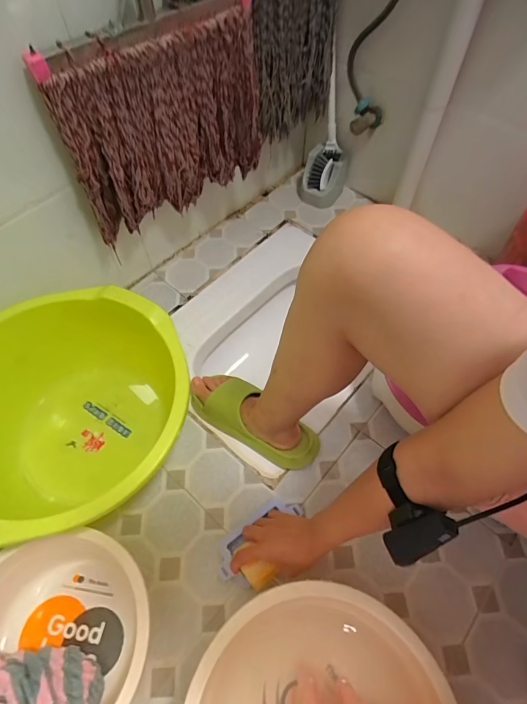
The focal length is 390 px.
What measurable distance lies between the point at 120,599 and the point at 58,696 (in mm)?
128

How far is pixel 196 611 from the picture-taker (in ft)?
1.924

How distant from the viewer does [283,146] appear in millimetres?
941

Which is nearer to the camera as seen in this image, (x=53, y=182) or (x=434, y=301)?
(x=434, y=301)

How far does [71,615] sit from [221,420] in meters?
0.371

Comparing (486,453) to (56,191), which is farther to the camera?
(56,191)

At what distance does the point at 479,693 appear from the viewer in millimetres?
532

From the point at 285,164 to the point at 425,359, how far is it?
880 mm

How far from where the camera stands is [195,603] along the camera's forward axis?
0.594 meters

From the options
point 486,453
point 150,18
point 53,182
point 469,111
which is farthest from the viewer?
point 469,111

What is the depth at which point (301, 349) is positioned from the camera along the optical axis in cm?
44.0

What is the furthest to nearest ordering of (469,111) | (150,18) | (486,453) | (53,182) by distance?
(469,111)
(53,182)
(150,18)
(486,453)

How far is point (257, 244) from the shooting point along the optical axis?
39.80 inches

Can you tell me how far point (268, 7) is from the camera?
67.2cm

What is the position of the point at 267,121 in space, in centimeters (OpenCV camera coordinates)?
(0.9, -50.0, 83.8)

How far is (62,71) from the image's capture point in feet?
1.721

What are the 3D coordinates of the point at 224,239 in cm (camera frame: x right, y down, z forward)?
(-10.2, -29.2, 100.3)

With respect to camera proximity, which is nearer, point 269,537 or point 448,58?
point 269,537

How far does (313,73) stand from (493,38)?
0.326m

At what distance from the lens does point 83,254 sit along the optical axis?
80.8cm

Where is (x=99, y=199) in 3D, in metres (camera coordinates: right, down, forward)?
(-0.290, -0.269, 0.683)

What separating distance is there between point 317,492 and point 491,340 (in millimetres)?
447

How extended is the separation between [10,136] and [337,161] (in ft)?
2.374
